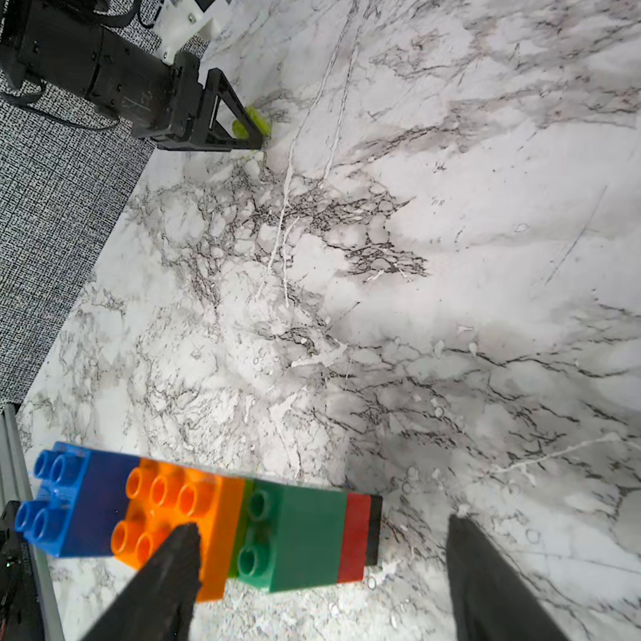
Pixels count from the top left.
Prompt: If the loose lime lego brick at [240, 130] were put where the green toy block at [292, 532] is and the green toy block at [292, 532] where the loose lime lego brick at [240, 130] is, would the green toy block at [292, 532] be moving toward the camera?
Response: no

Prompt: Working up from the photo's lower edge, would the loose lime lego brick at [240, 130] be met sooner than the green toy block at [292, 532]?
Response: no

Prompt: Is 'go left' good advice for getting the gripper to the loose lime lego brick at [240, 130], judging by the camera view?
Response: yes

